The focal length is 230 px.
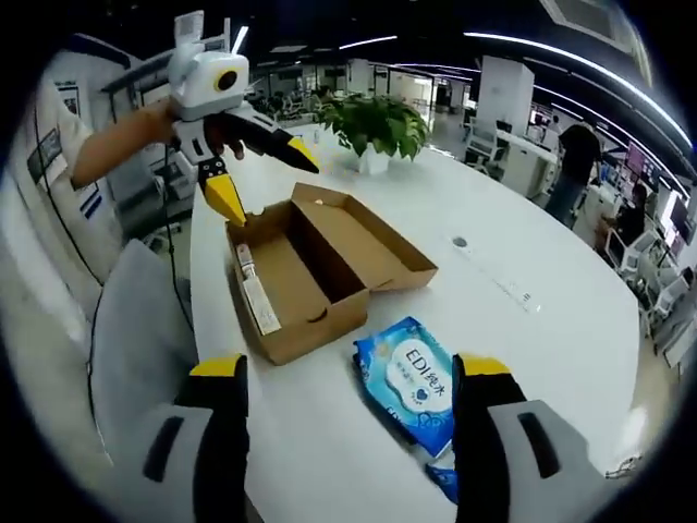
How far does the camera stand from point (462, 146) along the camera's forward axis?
361.9cm

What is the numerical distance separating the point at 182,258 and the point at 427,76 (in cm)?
690.4

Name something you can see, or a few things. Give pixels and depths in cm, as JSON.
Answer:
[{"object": "table", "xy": [512, 251], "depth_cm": 49.0}, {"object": "shoe box", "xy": [327, 278], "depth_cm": 40.7}, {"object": "wipes pack", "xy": [417, 380], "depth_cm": 24.6}, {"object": "potted plant", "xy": [376, 125], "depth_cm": 63.9}]

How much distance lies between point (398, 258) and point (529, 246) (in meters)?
0.43

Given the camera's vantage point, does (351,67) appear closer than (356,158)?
No

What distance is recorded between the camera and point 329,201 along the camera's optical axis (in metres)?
0.54

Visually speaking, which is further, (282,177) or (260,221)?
(282,177)

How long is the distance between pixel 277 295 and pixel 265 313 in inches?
3.94

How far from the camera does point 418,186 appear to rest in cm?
73.7

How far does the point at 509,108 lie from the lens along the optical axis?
10.942 feet

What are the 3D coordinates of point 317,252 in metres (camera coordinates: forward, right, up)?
(0.416, -0.058, 0.010)

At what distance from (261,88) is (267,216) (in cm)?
686.2

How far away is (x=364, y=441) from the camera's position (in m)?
0.22

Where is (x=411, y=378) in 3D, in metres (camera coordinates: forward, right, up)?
(0.250, 0.077, -0.151)

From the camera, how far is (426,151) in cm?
108.9

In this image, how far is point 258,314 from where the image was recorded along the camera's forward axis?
28.9 cm

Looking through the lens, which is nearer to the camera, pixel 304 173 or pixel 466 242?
pixel 466 242

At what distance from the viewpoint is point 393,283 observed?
0.997ft
